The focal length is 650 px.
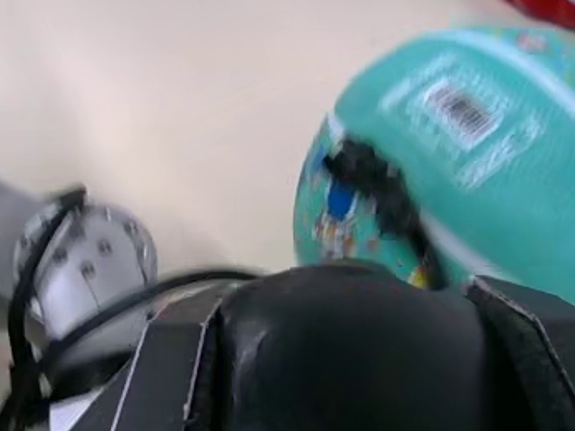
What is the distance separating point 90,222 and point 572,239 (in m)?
0.187

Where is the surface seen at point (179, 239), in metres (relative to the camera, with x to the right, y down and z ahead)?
(-0.063, 0.015, 0.384)

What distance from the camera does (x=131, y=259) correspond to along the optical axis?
0.260m

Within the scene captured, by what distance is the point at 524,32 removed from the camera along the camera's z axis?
0.273m

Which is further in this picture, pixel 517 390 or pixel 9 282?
pixel 9 282

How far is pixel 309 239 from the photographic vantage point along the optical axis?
284 mm

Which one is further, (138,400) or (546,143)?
(546,143)

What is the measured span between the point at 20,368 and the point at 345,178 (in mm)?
140

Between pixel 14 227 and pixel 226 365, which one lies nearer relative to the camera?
pixel 226 365

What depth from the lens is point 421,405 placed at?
67mm

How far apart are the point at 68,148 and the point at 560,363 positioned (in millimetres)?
426

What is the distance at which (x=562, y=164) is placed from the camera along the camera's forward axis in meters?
0.234

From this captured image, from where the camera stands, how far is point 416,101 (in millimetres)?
260

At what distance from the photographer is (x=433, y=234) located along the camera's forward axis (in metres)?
0.242

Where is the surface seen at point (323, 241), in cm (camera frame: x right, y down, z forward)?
(1.6, 1.1, 27.2)

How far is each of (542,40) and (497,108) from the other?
46mm

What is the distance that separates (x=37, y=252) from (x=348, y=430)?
0.211 meters

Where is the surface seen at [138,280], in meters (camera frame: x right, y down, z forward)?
(-0.059, 0.026, 0.255)

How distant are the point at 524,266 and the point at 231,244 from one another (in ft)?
0.625

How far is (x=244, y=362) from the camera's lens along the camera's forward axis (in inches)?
2.74

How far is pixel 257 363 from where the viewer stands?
6.9 cm
